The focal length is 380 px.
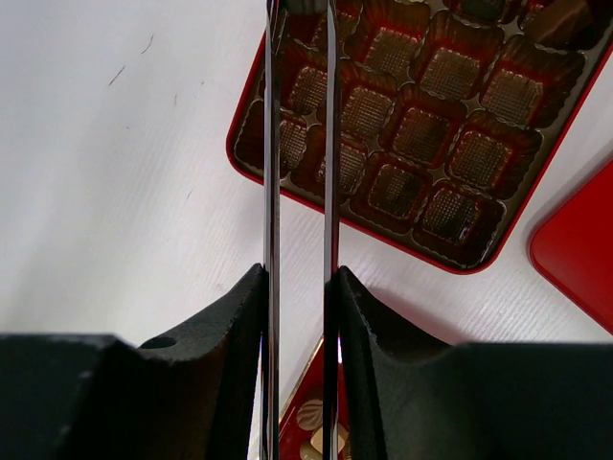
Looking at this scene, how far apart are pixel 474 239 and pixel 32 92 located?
0.417 meters

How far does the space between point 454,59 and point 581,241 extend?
0.478 ft

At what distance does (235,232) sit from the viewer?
316 millimetres

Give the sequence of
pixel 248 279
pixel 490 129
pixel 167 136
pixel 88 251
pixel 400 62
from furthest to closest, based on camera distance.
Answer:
pixel 88 251, pixel 167 136, pixel 400 62, pixel 490 129, pixel 248 279

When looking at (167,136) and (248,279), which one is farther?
(167,136)

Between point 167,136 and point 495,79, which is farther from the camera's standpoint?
point 167,136

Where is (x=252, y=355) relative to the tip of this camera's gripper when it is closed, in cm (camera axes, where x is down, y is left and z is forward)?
(1.5, 1.2, -5.1)

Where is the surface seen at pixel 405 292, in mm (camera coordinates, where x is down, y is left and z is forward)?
(48, -74, 282)

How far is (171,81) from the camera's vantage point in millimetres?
317

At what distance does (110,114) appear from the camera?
0.338 m

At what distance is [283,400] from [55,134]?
329 millimetres

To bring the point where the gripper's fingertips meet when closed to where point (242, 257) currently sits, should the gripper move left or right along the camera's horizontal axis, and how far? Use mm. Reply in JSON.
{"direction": "left", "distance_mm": 52}

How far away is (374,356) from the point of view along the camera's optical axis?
65 mm

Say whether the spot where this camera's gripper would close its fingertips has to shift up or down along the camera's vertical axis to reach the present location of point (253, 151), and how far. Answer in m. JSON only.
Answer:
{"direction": "up", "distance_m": 0.072}

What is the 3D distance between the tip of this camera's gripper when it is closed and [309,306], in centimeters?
16.2

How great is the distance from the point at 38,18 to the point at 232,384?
0.429 m

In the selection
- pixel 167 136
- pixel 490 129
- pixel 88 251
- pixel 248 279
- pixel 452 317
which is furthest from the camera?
pixel 88 251

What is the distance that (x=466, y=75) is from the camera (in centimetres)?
24.4

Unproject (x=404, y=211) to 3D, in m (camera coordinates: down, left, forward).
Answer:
(-0.013, -0.069, 0.267)

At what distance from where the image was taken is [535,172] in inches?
7.96

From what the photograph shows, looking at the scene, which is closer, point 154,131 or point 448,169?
point 448,169

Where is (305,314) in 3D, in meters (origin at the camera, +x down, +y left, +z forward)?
(0.070, 0.002, 0.307)

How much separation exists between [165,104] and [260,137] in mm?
113

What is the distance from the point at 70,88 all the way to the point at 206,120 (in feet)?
0.485

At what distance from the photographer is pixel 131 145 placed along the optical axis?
1.099 ft

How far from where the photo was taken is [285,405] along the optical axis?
12.51 inches

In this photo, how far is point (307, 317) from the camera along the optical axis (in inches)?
12.06
